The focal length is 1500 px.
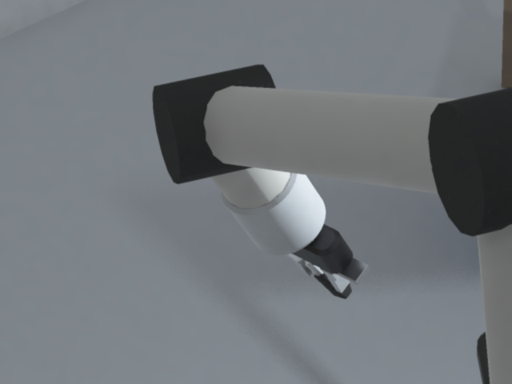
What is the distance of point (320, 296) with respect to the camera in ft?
10.43

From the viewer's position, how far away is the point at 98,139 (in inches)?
149.21

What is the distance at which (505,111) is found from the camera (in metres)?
0.77

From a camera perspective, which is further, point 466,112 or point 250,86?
point 250,86

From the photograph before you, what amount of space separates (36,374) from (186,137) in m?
2.07

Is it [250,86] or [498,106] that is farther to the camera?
[250,86]

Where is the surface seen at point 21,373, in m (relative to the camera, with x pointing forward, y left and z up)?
(3.027, 0.473, -0.365)

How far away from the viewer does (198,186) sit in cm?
357.3

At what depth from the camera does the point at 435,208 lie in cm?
343.1

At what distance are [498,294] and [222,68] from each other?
3290mm

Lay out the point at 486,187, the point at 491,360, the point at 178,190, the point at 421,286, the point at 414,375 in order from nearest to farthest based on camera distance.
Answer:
the point at 486,187, the point at 491,360, the point at 414,375, the point at 421,286, the point at 178,190

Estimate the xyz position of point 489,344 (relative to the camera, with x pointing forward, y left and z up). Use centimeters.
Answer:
(83.2, -12.9, -8.4)

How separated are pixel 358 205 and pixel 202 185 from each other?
383 millimetres

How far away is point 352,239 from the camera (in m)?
3.35

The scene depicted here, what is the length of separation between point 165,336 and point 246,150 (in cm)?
213.2

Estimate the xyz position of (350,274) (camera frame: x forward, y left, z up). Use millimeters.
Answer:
(1166, -74, -64)

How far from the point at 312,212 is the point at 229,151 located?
0.14m

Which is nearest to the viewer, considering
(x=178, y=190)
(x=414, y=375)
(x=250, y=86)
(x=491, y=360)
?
(x=491, y=360)

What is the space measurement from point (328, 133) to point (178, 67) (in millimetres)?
3205

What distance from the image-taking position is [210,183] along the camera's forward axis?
3.58m

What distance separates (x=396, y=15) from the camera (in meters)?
4.27

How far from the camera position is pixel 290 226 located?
3.706 feet

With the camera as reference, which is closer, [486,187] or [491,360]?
[486,187]
